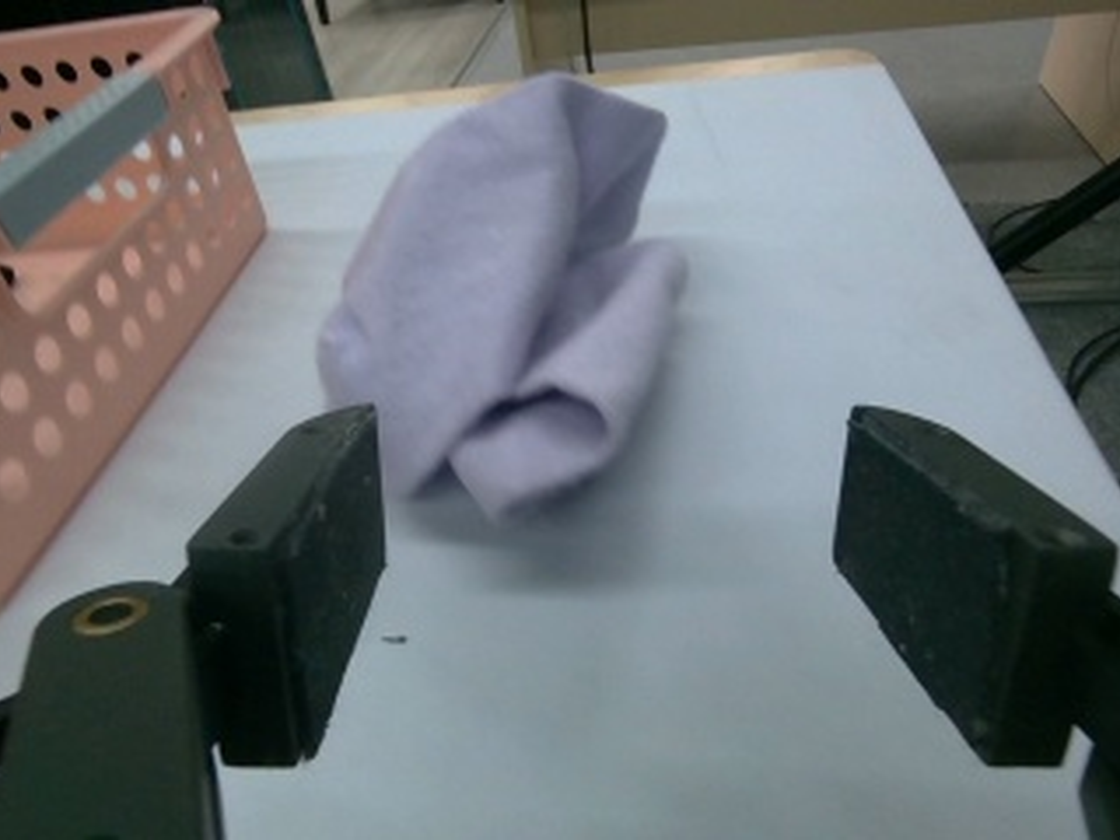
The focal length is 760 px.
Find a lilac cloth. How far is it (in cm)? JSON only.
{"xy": [519, 330], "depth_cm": 17.6}
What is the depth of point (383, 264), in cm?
18.7
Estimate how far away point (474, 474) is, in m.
0.164
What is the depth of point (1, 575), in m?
0.188
